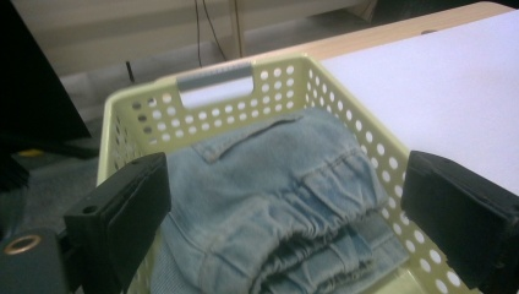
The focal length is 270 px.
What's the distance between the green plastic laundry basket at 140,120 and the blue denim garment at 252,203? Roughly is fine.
Approx. 16 cm
